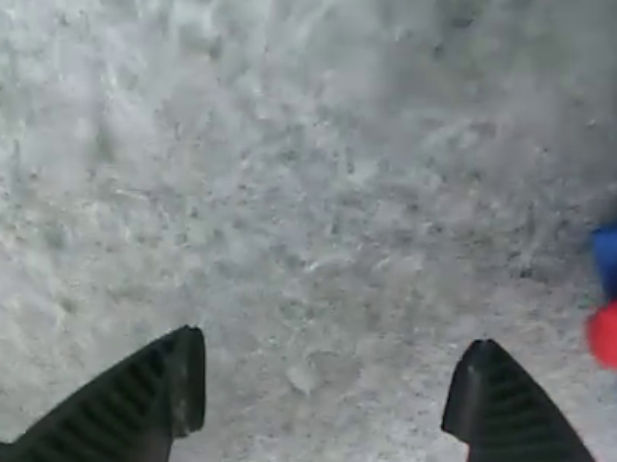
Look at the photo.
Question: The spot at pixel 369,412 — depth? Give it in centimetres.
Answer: 21 cm

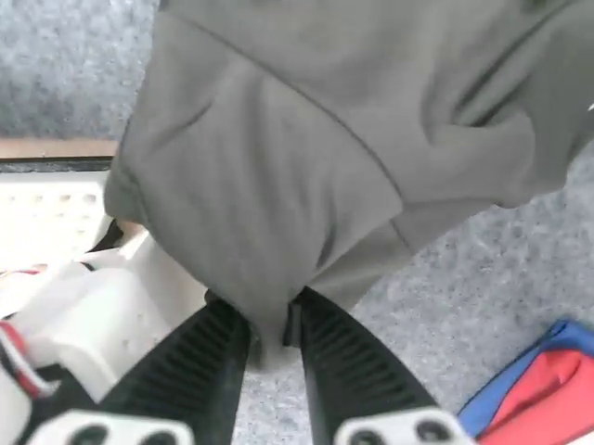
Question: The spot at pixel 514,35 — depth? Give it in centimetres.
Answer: 15 cm

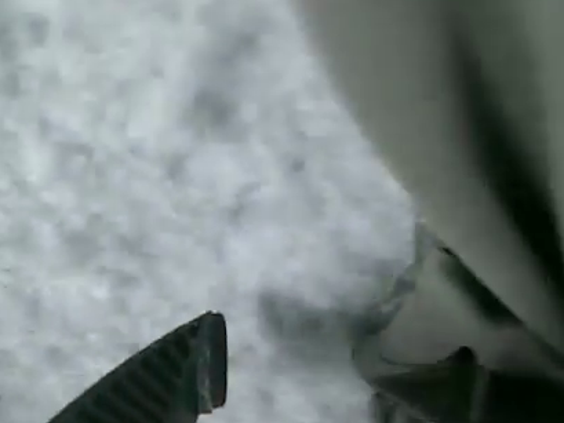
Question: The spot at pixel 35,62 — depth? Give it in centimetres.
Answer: 11 cm

